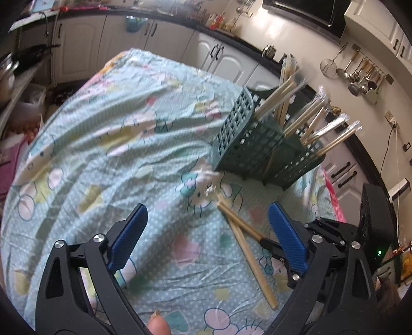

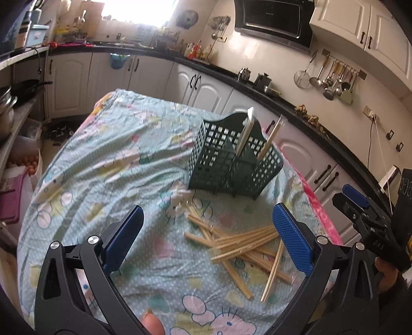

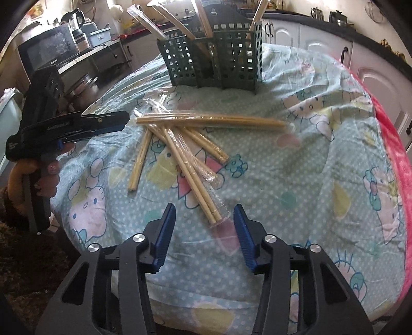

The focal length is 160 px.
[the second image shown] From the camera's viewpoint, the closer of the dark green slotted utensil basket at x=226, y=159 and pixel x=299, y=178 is the dark green slotted utensil basket at x=226, y=159.
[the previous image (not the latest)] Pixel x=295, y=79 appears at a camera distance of 106.0 cm.
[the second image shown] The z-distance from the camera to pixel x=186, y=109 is 64.6 cm.
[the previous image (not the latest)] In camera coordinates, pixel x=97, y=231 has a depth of 17.2 cm.
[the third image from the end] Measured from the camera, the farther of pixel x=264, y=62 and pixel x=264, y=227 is pixel x=264, y=62.
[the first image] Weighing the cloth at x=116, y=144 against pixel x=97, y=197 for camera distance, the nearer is pixel x=97, y=197.
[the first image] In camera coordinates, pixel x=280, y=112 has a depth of 21.4 cm.
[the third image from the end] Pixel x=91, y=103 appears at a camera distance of 21.5 cm.
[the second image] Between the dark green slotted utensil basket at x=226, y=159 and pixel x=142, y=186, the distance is 15.9 cm.
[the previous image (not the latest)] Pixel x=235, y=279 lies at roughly 19.3 cm from the camera.
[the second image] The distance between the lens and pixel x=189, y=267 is 19.0 cm.
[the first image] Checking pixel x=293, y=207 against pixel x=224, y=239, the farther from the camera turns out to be pixel x=293, y=207.
